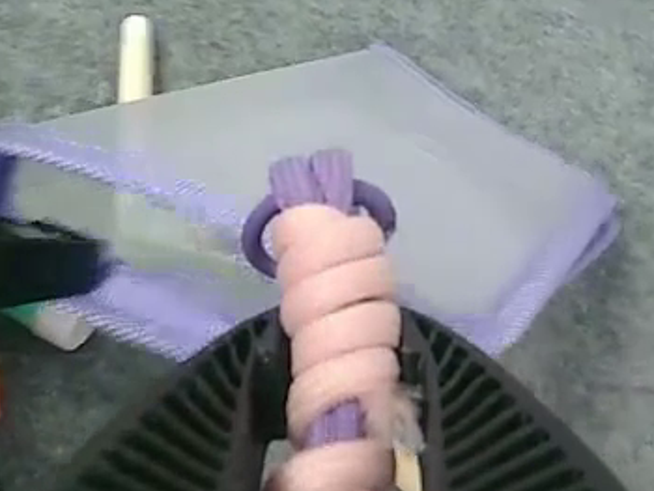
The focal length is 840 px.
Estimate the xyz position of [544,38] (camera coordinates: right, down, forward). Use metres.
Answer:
(0.110, -0.105, 0.413)

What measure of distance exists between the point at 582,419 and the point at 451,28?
20.2cm

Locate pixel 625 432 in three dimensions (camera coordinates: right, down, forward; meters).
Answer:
(0.106, 0.066, 0.299)

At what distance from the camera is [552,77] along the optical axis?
39.7 cm

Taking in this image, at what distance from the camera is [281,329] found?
0.12 m

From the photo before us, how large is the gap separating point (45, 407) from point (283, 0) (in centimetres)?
21.7

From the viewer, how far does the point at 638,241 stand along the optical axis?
349 millimetres

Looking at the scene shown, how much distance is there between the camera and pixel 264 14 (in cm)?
39.2

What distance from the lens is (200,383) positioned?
0.11m

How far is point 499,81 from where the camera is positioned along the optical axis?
39.1cm

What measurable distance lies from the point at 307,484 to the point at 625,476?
21.5 centimetres

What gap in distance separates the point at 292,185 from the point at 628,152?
0.939ft

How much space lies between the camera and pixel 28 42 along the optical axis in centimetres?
36.0

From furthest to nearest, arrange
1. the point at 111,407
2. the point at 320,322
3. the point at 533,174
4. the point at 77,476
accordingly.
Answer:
the point at 533,174 → the point at 111,407 → the point at 320,322 → the point at 77,476

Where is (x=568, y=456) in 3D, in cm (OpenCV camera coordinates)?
(2.7, 2.3, 9.3)

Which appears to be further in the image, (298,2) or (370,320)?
(298,2)

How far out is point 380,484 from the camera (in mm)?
112

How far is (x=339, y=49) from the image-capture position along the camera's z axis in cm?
38.6

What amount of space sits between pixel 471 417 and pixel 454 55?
0.32 metres

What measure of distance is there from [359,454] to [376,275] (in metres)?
0.03

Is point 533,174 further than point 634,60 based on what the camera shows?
No

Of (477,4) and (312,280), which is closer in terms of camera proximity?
(312,280)

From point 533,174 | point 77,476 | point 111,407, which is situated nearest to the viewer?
point 77,476
